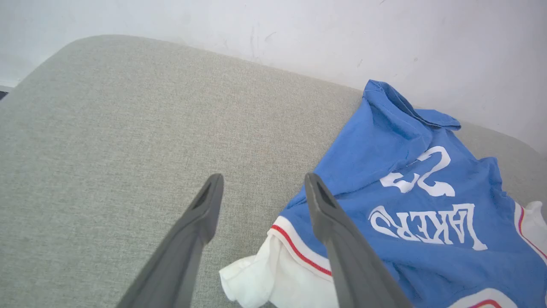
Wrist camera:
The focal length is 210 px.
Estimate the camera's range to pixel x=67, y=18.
17.4 in.

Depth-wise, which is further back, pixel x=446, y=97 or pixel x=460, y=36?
Pixel x=446, y=97.

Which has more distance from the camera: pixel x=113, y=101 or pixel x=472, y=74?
Pixel x=472, y=74.

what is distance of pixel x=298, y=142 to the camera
10.1 in.

